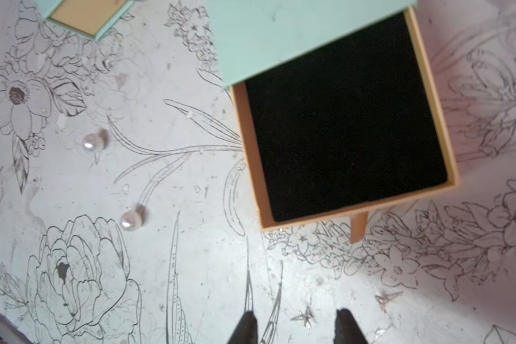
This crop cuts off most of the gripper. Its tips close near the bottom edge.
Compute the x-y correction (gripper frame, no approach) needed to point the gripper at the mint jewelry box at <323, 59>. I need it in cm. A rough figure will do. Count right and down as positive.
[1, -7]
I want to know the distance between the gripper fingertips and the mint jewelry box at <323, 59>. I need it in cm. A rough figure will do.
11
